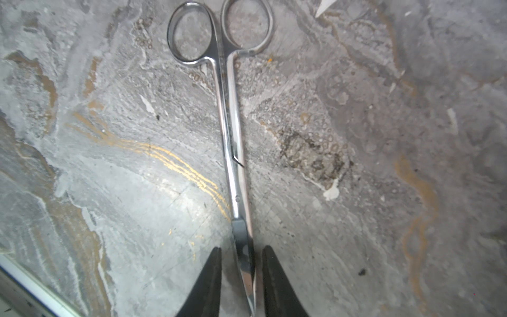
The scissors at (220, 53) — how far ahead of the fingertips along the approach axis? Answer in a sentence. The forward distance from the fingertips along the approach axis to the scissors at (220, 53) is 48 mm.
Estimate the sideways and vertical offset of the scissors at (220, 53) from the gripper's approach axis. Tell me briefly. You'd move 9 mm left and 91 mm up.
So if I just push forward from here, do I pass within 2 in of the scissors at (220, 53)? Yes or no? No.
